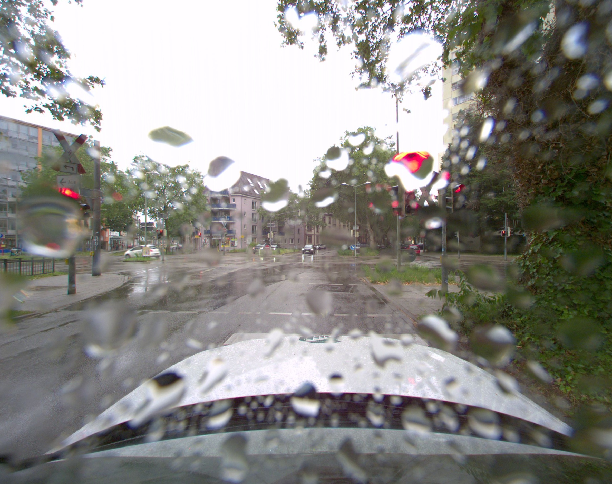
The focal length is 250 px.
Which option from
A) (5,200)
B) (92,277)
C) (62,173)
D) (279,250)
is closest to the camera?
(62,173)

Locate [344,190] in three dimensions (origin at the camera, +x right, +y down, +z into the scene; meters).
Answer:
(5.34, -7.04, 34.27)

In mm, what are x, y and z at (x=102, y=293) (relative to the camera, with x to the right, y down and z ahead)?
(-6448, 1608, 8182)

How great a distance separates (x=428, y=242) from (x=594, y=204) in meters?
23.7

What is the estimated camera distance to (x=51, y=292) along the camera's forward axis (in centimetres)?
842

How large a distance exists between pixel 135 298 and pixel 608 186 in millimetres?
36072

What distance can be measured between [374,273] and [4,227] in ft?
210

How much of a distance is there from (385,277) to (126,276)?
40.2 ft

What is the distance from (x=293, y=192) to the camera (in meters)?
56.3

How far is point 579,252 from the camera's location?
70.3 ft

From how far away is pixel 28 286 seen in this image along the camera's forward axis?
9784 mm

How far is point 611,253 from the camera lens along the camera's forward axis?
20.3 metres

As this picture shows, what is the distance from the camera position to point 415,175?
6910 millimetres

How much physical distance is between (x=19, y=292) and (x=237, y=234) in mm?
46019

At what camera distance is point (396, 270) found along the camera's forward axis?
37.1ft

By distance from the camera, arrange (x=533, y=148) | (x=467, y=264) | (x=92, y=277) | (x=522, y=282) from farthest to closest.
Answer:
(x=92, y=277), (x=467, y=264), (x=522, y=282), (x=533, y=148)

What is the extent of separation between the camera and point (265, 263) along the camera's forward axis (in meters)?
30.4

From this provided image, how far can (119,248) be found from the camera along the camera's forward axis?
5353cm

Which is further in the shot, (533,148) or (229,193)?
(229,193)

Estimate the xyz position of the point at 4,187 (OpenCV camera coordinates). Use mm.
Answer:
(-51161, -9081, 44440)

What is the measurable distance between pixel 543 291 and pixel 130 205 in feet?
128

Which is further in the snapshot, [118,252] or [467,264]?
[118,252]

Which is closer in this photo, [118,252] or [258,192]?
[118,252]
